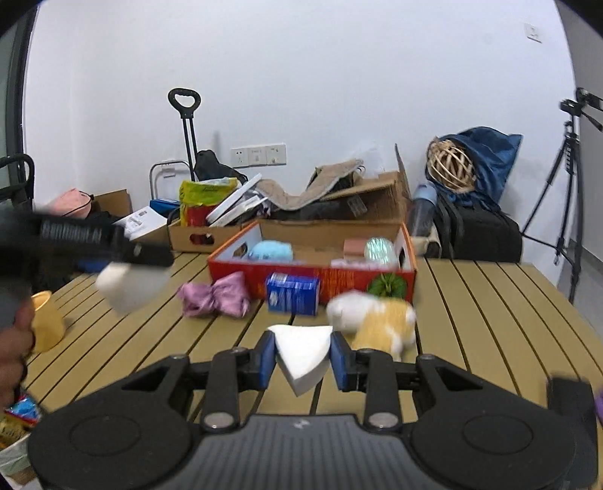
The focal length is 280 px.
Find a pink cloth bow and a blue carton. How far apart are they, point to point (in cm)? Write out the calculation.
Pink cloth bow: at (215, 296), depth ≈ 40.4 cm
Blue carton: at (293, 294), depth ≈ 39.6 cm
Gap across the image ≈ 11.7 cm
Depth gap = 40.4 - 39.6 = 0.8 cm
Straight-line distance = √(gap across the image² + depth gap²) = √(11.7² + 0.8²) = 11.7 cm
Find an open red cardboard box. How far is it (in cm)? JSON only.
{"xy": [313, 273], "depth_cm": 40.2}
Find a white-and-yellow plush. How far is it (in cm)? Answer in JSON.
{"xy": [377, 320], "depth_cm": 30.3}
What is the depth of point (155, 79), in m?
1.038
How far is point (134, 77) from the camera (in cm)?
104.0
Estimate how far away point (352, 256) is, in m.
0.533
